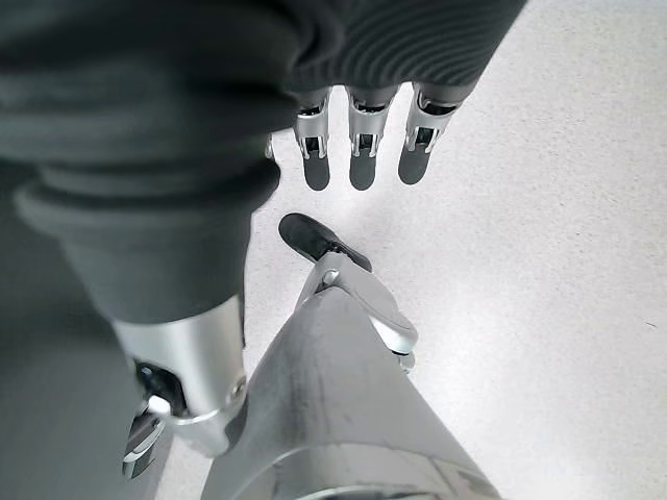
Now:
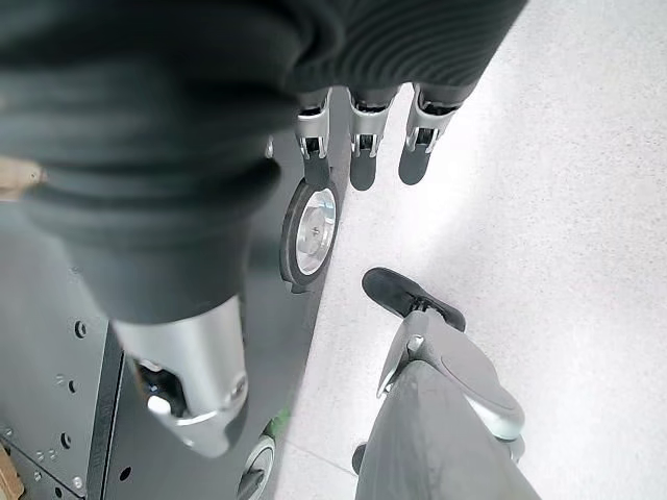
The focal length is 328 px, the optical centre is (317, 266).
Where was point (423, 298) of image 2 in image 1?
[336, 244]
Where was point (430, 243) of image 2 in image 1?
[348, 191]
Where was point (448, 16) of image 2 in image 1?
on the gripper
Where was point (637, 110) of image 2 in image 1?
[534, 87]
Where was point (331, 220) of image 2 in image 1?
hidden
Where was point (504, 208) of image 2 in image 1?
hidden
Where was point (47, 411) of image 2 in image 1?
out of view
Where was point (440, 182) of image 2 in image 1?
hidden
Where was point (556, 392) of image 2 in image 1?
[437, 330]
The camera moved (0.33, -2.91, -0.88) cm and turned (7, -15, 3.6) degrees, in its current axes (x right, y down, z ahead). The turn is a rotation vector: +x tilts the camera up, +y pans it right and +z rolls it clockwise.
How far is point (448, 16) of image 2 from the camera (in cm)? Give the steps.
In image 1: it moves with the camera, so can't triangulate
Depth by eye ≈ 6.3 cm
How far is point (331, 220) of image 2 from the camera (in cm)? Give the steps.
In image 1: hidden, so can't triangulate
Depth by eye ≈ 58.6 cm
